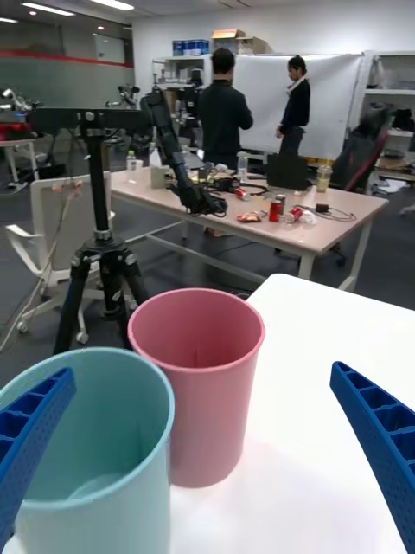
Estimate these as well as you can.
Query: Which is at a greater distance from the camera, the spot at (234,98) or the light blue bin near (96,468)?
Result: The spot at (234,98)
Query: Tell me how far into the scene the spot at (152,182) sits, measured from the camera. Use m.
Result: 2.220 meters
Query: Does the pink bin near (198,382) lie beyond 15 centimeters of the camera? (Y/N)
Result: Y
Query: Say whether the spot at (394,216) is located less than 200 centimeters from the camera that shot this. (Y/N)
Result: N
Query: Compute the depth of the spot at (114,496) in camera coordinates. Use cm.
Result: 24.2 centimeters
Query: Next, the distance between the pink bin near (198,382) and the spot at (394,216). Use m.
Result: 4.690 meters
